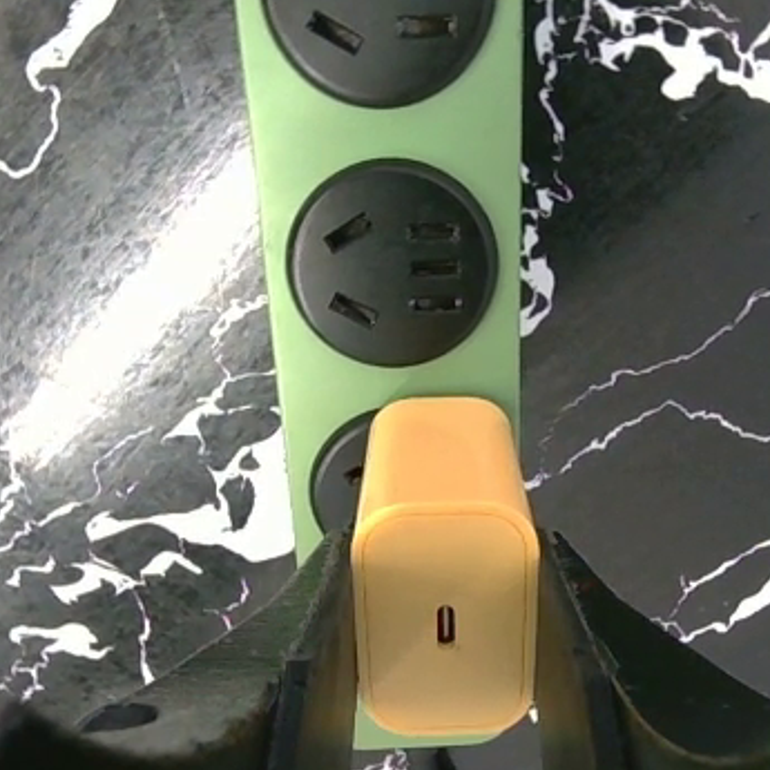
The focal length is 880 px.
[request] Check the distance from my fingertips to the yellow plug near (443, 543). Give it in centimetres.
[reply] 2.5 centimetres
